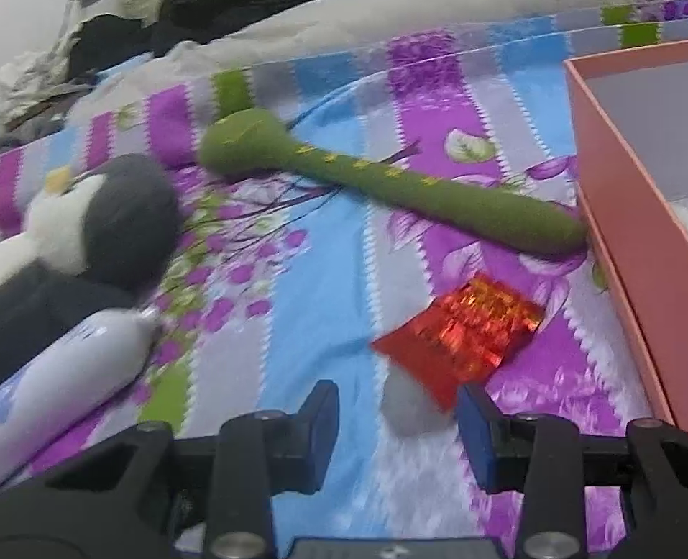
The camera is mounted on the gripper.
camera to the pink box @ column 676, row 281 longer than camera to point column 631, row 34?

no

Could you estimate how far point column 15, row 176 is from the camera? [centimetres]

70.7

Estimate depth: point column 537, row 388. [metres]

0.258

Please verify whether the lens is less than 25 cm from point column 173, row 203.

no

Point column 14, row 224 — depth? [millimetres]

716

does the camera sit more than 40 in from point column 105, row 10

yes

